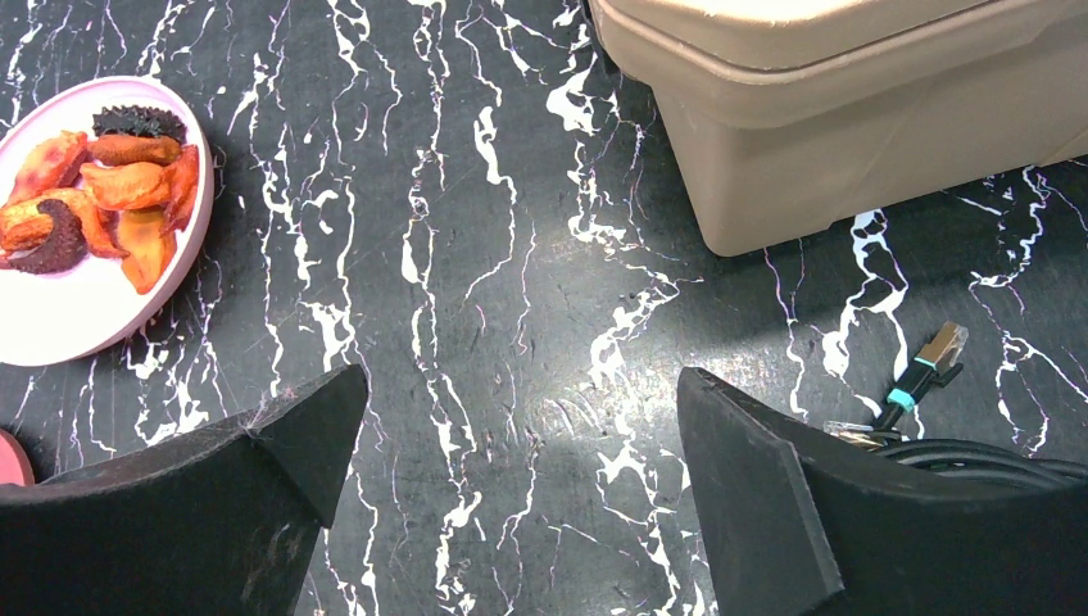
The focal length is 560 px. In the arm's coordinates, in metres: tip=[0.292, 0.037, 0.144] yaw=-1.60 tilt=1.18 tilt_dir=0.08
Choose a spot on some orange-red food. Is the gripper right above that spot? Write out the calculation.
Orange-red food: at (130, 186)
Going straight down, the gripper lands at: (594, 426)
Gap right in the image ≈ -0.280 m
Gap up in the image ≈ 0.150 m
Image right, in the arm's axes = (cos(yaw), sin(yaw)) = (cos(-1.60), sin(-1.60)) = (-0.029, -1.000)
Image up, in the arm's axes = (-sin(yaw), cos(yaw)) = (1.000, -0.029)
Move = gap right * image right + gap up * image up = -0.280 * (-0.029, -1.000) + 0.150 * (1.000, -0.029) = (0.158, 0.276) m
Target = tip + move = (0.292, 0.037) + (0.158, 0.276) = (0.450, 0.313) m
Distance to move = sqrt(0.158^2 + 0.276^2) = 0.318 m
Lined up (within 0.02 m)? 0.318 >= 0.02, so no
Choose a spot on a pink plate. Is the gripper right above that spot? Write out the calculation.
Pink plate: at (69, 311)
Going straight down, the gripper lands at: (594, 426)
Gap right in the image ≈ -0.343 m
Gap up in the image ≈ 0.082 m
Image right, in the arm's axes = (cos(yaw), sin(yaw)) = (cos(-1.60), sin(-1.60)) = (-0.029, -1.000)
Image up, in the arm's axes = (-sin(yaw), cos(yaw)) = (1.000, -0.029)
Move = gap right * image right + gap up * image up = -0.343 * (-0.029, -1.000) + 0.082 * (1.000, -0.029) = (0.092, 0.341) m
Target = tip + move = (0.292, 0.037) + (0.092, 0.341) = (0.384, 0.378) m
Distance to move = sqrt(0.092^2 + 0.341^2) = 0.353 m
Lined up (within 0.02 m)? 0.353 >= 0.02, so no
